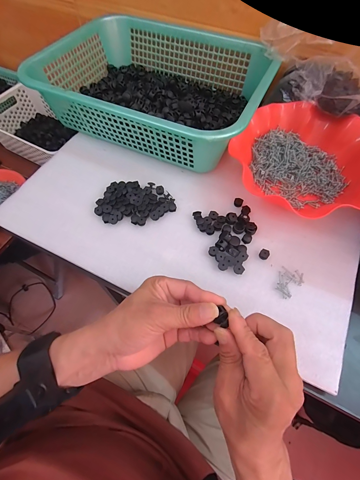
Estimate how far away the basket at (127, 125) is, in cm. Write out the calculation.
Endpoints: (36, 53), (247, 125)
Actual size ≈ 40.9 cm
Apparent size = √((247 - 36)² + (125 - 53)²) = 223 px
Focal length ≈ 250 px
Distance = focal length · actual size / apparent size = 250 · 40.9 / 223 = 45.9 cm
